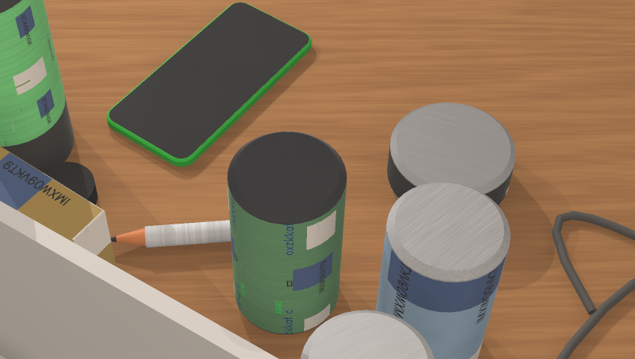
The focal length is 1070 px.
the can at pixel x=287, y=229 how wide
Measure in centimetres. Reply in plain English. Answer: 6.3 centimetres, roughly.
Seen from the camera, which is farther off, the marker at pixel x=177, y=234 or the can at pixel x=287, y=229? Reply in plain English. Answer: The marker is further away.
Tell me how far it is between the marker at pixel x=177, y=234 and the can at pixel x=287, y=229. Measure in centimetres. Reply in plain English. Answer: Just about 14.1 centimetres.
